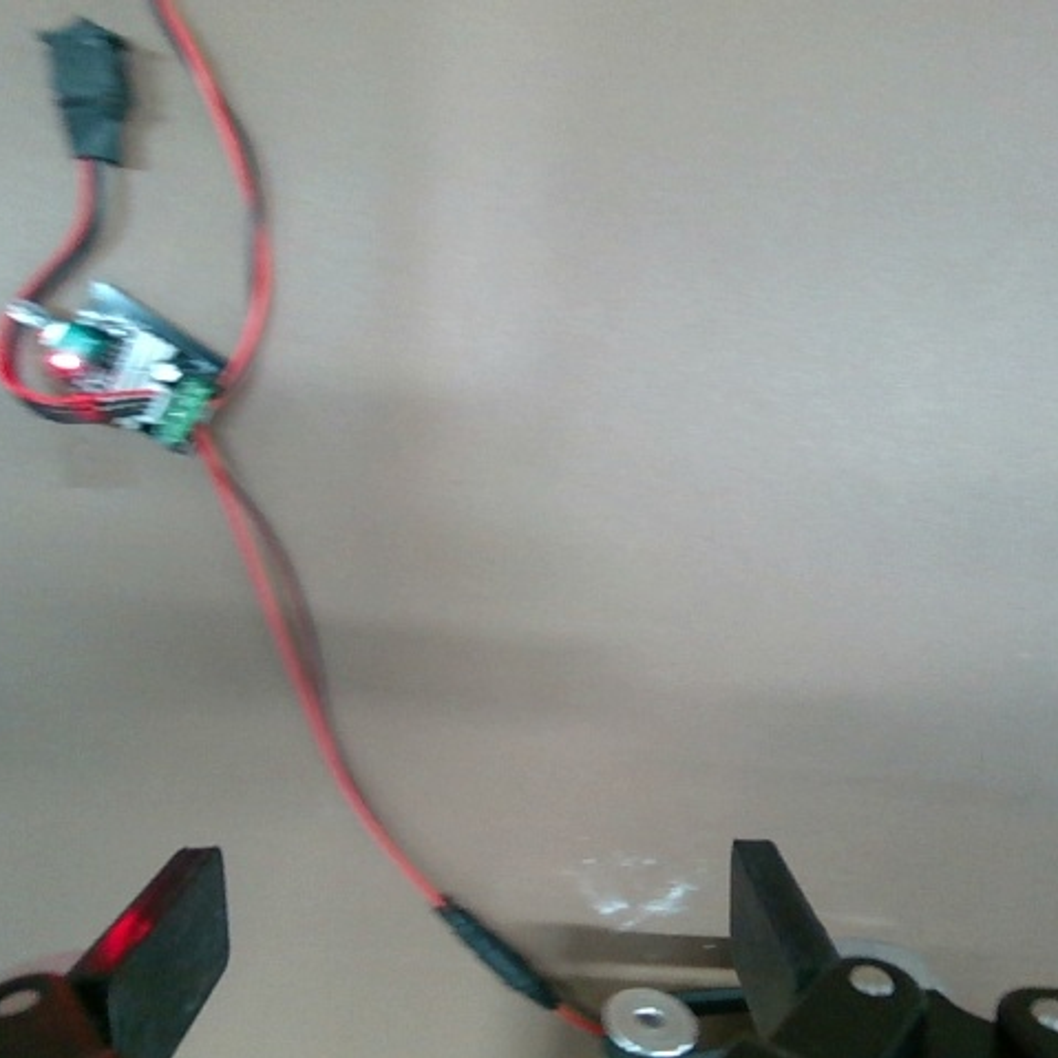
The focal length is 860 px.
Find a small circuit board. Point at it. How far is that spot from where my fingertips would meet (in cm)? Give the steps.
Where the fingertips would meet: at (483, 863), depth ≈ 16.4 cm
Small circuit board: at (115, 347), depth ≈ 27.2 cm
Forward = object depth − fingertip depth = 27.2 − 16.4 = 10.8 cm
Right of the fingertips ≈ -12.4 cm
Down from the fingertips ≈ -12.4 cm
Straight-line distance = √(forward² + right² + down²) = √(10.8² + (-12.4)² + (-12.4)²) = 20.6 cm
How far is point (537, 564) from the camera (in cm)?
29.6
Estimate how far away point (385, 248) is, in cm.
27.5
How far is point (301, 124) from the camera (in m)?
0.27
